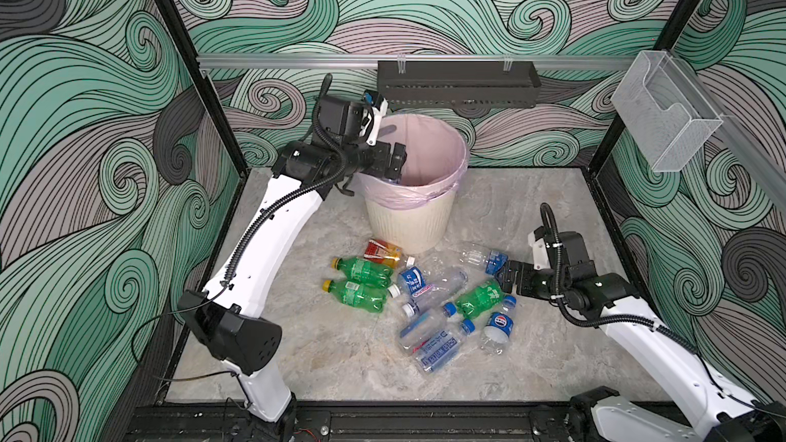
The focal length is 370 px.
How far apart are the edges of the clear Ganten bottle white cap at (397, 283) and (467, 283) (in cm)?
17.9
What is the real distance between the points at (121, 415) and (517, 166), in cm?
121.5
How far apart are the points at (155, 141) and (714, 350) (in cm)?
132.6
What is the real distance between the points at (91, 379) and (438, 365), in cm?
65.6
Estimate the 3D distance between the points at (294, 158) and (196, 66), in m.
0.67
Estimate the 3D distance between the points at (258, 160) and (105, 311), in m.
0.65
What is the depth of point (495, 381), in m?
0.81
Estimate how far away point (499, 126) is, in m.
1.16
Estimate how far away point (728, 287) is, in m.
0.78
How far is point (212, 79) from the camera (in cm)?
102.2
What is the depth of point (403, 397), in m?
0.79
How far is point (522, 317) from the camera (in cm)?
91.0
